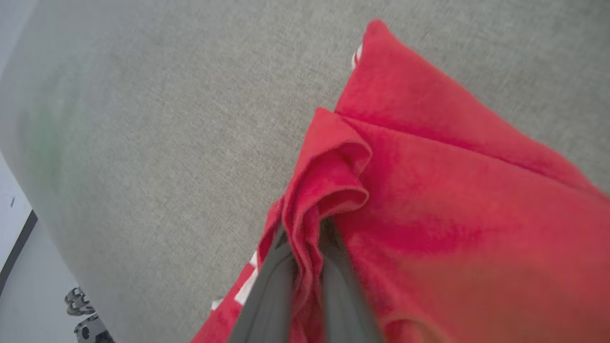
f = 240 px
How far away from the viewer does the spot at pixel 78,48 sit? about 21.4 cm
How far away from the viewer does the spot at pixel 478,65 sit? about 10.8 cm
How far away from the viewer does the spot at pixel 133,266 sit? about 15.8 cm
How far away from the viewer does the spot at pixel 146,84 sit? about 17.1 cm
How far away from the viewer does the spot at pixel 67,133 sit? about 19.7 cm
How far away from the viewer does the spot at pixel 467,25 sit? about 11.3 cm
